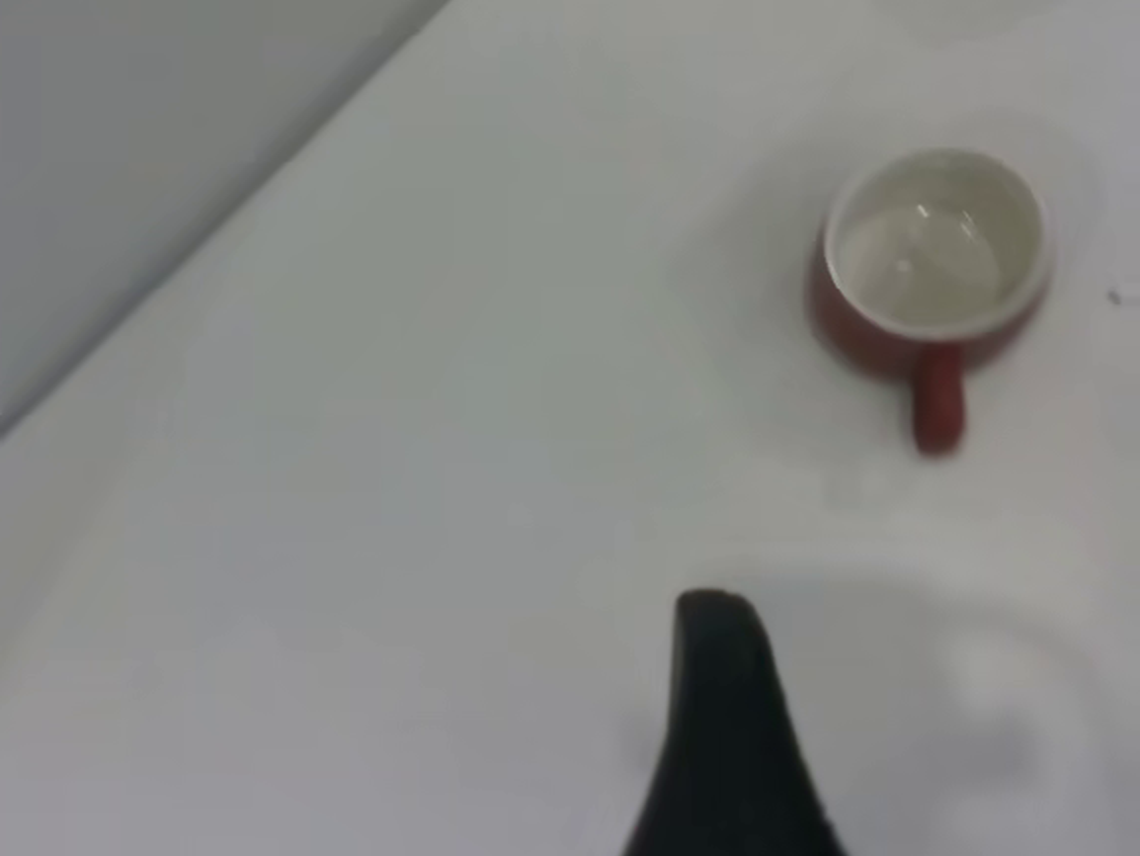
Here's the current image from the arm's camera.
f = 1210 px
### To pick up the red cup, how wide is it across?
Around 0.084 m

